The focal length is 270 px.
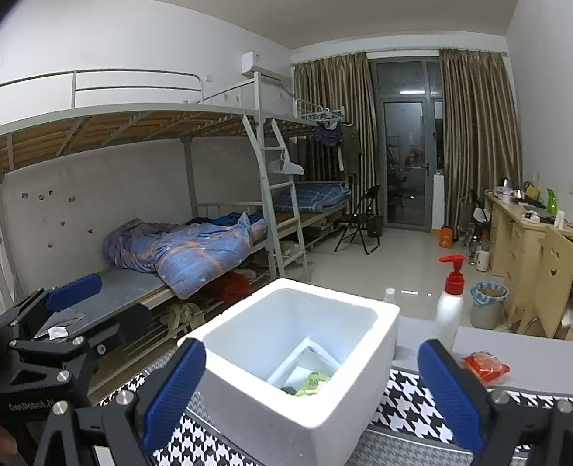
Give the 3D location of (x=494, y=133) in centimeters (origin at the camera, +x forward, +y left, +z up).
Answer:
(252.0, -260.5, 139.5)

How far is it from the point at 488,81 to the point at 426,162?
158.0cm

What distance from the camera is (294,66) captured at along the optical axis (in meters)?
3.813

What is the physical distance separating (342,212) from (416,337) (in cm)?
342.4

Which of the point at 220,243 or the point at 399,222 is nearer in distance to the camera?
the point at 220,243

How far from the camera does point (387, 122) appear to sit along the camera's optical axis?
347.0cm

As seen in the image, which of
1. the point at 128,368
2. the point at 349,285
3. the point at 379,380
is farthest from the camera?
the point at 349,285

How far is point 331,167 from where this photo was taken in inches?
152.79

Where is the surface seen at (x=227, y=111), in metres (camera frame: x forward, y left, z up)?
(1.717, 0.424, 0.855)

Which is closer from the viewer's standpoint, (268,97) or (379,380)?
(379,380)

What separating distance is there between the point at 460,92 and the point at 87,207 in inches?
167.36

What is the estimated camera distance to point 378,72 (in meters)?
3.295

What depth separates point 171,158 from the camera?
2.377 metres

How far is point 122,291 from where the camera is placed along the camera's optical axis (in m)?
1.364

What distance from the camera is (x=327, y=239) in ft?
11.428

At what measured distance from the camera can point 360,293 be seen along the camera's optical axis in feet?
6.694

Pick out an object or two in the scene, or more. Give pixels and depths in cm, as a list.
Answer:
- foam box (333, 409): 15.0 cm

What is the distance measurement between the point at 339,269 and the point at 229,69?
2.695 meters
